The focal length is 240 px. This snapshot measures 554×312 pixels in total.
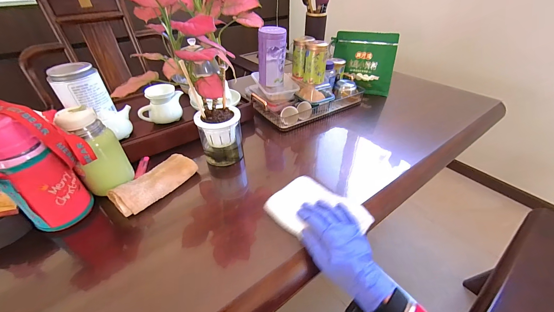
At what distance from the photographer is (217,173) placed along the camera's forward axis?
0.630 metres

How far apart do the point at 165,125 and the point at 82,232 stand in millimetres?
320

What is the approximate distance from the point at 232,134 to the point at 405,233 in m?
1.043

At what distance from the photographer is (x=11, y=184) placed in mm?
379

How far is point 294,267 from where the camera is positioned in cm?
40.2

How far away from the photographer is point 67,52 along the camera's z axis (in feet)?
3.345

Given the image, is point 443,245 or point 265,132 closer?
point 265,132

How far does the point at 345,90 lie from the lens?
0.816m

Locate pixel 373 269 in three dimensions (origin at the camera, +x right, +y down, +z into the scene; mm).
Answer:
(151, 178, 373)

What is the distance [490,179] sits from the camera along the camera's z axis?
4.744 ft

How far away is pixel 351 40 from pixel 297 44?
25.7 cm

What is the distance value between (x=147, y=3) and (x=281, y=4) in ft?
7.418

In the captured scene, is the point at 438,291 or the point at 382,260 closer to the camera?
the point at 438,291

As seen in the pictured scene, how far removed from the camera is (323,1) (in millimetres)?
736

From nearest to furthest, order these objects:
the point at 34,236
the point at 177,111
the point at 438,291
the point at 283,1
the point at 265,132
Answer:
1. the point at 34,236
2. the point at 177,111
3. the point at 265,132
4. the point at 438,291
5. the point at 283,1

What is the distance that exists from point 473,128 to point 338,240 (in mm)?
604

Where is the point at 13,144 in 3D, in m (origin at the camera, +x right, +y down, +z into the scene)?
(-0.412, -0.017, 0.371)

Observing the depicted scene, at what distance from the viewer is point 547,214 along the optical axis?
806mm

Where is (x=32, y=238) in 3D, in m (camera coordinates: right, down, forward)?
(-0.463, 0.155, 0.448)

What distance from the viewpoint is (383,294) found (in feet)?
1.131

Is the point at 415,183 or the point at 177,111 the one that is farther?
the point at 177,111

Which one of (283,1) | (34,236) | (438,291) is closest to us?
(34,236)

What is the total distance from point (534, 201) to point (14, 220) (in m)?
2.039
